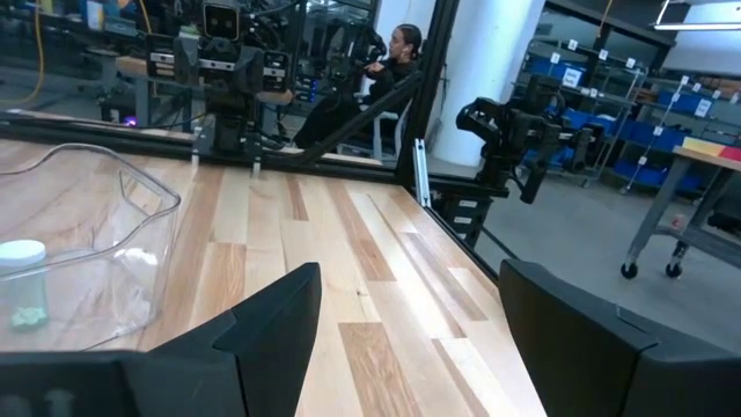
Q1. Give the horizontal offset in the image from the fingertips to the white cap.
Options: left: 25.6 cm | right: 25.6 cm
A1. left: 25.6 cm

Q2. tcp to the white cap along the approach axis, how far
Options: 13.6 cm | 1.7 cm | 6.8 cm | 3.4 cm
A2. 13.6 cm

